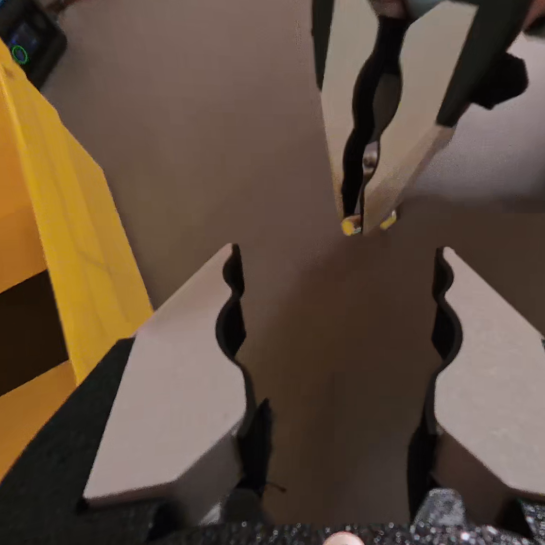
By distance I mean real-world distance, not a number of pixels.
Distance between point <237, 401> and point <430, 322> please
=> 6.7 inches
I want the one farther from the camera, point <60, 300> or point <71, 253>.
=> point <71, 253>
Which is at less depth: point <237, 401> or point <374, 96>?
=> point <237, 401>
